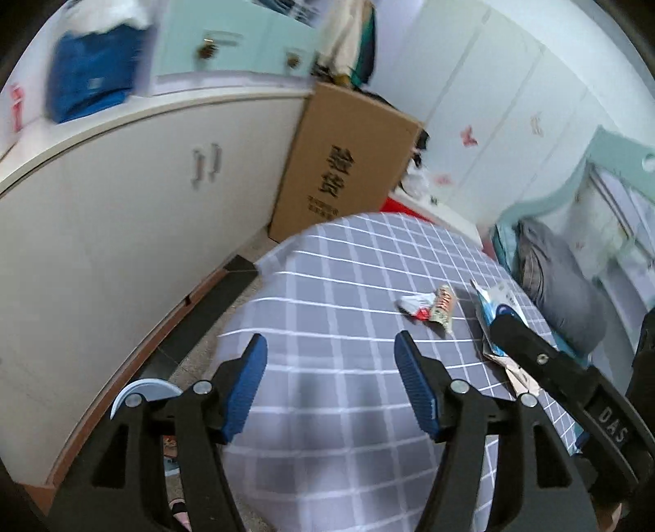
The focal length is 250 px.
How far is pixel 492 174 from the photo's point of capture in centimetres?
128.8

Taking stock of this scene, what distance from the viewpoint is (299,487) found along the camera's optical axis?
0.123 m

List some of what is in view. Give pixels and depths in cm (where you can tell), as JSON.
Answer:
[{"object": "crumpled red-and-white snack wrapper", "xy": [434, 307], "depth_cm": 27.3}, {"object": "tall cardboard box", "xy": [348, 164], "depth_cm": 94.3}, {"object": "blue bag", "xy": [90, 78]}, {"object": "torn blue-and-white carton", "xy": [498, 303], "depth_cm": 30.4}, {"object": "grey checked cloth", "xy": [328, 295], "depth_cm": 24.7}, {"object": "white cabinet", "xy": [123, 246], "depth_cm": 44.5}]

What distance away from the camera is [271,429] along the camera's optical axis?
0.483 ft

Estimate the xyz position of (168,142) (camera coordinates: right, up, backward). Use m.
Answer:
(-0.356, 0.293, -0.421)

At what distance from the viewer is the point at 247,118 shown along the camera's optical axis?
24.49 inches

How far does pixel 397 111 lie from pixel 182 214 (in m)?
0.874

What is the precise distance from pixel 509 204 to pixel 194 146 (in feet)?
5.821

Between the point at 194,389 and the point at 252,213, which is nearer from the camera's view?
the point at 194,389

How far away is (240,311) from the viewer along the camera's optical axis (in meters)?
0.213

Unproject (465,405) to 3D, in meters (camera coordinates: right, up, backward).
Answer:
(0.043, -0.041, -0.062)

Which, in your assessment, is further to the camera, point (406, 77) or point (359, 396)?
point (406, 77)

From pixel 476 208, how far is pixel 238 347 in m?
1.748

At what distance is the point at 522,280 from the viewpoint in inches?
40.30

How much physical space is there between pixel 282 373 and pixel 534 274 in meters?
1.327

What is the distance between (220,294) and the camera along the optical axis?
1002 mm

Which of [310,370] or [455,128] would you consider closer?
[310,370]

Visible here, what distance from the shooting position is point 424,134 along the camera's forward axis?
48.80 inches
